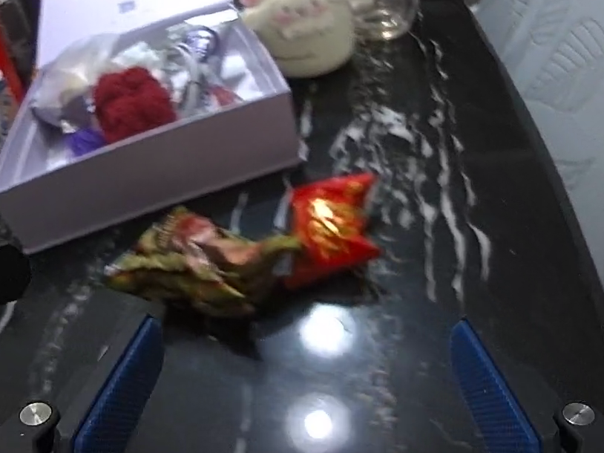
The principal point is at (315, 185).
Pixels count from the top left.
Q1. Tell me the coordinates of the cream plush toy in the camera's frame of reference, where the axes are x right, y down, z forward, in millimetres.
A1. -6, -142, 344

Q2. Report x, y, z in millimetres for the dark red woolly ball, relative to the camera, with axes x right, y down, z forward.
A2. -126, -65, 310

